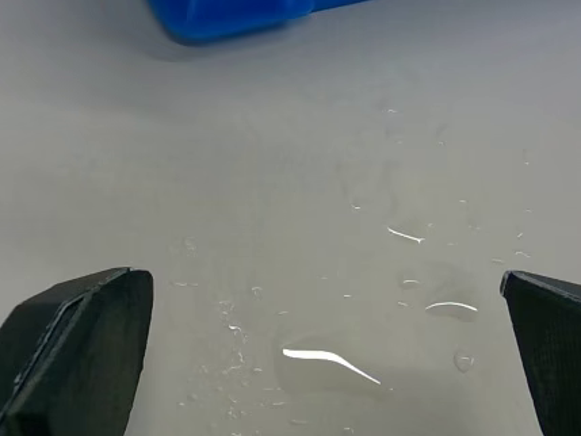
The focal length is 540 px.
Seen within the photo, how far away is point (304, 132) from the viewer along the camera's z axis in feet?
0.52

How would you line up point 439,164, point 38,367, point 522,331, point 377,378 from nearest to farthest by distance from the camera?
point 38,367, point 522,331, point 377,378, point 439,164

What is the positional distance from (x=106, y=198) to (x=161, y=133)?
2.6 centimetres

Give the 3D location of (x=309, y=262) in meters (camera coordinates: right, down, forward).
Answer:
(0.005, 0.011, 0.134)

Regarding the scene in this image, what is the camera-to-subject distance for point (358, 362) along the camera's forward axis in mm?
120

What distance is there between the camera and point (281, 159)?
6.00 inches

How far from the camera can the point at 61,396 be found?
0.201 feet

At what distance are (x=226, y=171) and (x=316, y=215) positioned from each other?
2.7cm

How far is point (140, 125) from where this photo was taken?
0.15 m

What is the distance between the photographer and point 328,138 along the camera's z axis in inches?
6.27

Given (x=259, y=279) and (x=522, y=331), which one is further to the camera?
(x=259, y=279)

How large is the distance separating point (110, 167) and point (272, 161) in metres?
0.04

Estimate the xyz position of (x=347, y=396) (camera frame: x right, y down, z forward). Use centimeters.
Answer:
(1.3, 3.9, 11.5)

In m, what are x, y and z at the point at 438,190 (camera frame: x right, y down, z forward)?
(0.043, -0.008, 0.153)

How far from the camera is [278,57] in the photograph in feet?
0.58

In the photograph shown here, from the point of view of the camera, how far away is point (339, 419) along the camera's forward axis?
0.11m

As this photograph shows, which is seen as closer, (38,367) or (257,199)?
(38,367)

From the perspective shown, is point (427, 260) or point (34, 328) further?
point (427, 260)

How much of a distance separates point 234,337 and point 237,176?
47 millimetres

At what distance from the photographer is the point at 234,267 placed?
0.427ft

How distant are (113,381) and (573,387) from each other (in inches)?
2.61

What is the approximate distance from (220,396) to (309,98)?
9.6 cm

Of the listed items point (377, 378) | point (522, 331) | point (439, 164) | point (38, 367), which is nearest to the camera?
point (38, 367)
